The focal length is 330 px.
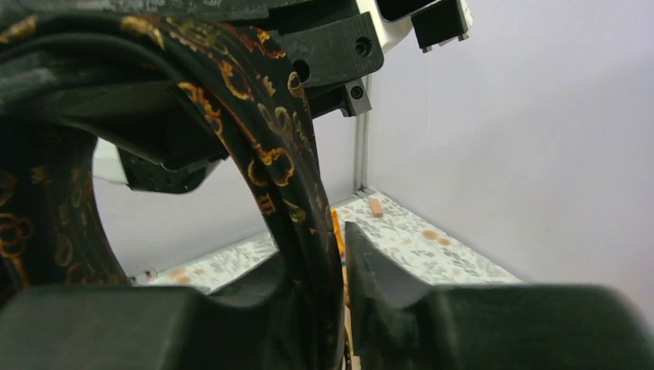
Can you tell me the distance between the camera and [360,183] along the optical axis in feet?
3.553

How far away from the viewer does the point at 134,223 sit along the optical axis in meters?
0.739

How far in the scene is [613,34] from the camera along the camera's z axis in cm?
48.2

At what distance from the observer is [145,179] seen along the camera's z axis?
242mm

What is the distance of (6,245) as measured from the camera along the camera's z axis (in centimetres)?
7.9

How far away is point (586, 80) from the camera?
523mm

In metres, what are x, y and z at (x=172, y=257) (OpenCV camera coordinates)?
(-0.386, 0.169, 0.811)

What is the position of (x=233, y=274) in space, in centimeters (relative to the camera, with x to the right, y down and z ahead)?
(-21.2, 18.7, 72.9)

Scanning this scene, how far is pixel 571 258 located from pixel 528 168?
0.612 feet

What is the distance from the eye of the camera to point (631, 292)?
559mm

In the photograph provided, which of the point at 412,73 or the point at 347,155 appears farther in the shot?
the point at 347,155

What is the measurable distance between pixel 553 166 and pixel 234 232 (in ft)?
2.448

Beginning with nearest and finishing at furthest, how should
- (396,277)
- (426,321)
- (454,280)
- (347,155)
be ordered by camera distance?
(426,321) → (396,277) → (454,280) → (347,155)

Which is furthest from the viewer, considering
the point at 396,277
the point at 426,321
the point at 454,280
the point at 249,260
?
the point at 249,260

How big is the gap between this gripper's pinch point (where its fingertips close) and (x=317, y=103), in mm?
60

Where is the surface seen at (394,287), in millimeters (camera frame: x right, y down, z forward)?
(15, 22, 75)

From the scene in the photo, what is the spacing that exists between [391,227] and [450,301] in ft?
2.822

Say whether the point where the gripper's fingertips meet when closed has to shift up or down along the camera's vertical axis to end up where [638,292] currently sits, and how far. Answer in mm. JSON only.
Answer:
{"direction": "down", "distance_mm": 155}

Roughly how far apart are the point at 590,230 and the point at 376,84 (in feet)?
1.922

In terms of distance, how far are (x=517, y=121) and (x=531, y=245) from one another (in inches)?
10.11

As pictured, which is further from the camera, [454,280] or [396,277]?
[454,280]

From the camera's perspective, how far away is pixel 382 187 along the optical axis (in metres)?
1.020

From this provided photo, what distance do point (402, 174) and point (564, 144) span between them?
41.5cm

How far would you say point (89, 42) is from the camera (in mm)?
61

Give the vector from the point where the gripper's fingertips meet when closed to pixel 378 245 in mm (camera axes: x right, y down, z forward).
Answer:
(118, 120, 663)

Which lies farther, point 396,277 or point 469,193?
point 469,193

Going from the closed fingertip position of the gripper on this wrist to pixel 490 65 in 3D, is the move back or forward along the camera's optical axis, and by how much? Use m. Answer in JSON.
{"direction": "forward", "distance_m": 0.488}
